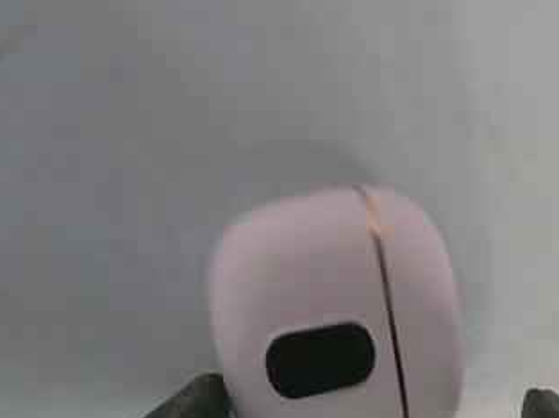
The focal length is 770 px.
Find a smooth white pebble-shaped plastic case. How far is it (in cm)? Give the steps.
Position in the image: (336, 351)
Opposite edges: (219, 355), (457, 307)
Apparent span = √((457 - 219)² + (355 - 307)²) = 243 px
True span ≈ 4.3 cm
Depth = focal length × true span / apparent span = 770 × 4.3 / 243 = 13.6 cm
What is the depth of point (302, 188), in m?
0.15
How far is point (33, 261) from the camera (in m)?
0.14
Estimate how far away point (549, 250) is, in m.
0.17
